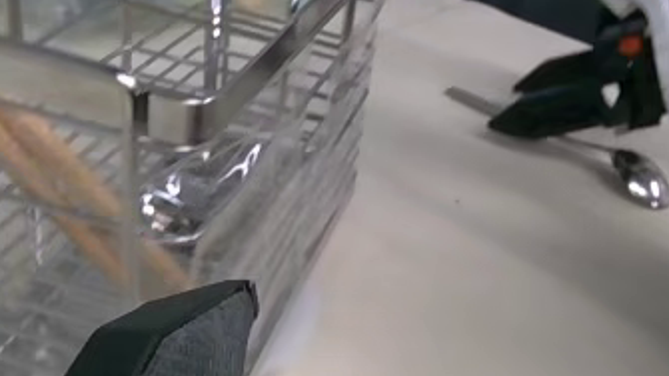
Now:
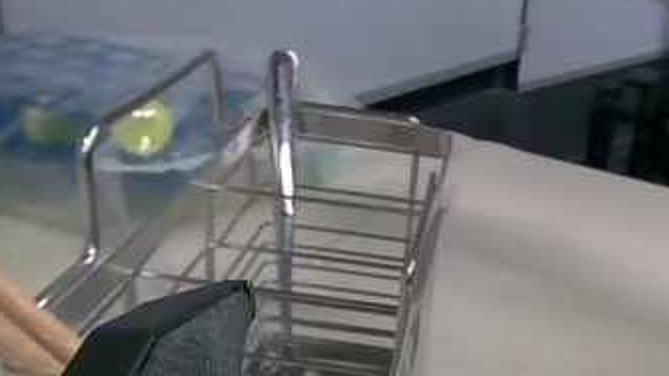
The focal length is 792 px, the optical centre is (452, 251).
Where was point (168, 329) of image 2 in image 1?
on the gripper
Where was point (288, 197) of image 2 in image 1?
out of view
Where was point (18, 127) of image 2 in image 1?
out of view
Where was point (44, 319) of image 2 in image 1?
out of view
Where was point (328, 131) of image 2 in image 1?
out of view
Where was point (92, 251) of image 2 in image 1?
out of view
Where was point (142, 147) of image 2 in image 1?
out of view
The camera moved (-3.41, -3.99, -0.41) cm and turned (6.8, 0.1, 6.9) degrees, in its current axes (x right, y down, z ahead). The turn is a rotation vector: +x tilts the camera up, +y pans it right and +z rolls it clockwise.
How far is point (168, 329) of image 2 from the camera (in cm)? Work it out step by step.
Match in image 1: it moves with the camera, so can't triangulate
Depth by eye ≈ 7.9 cm
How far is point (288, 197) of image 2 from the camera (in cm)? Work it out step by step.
Match in image 1: out of view, so can't triangulate
Depth by eye ≈ 32.5 cm
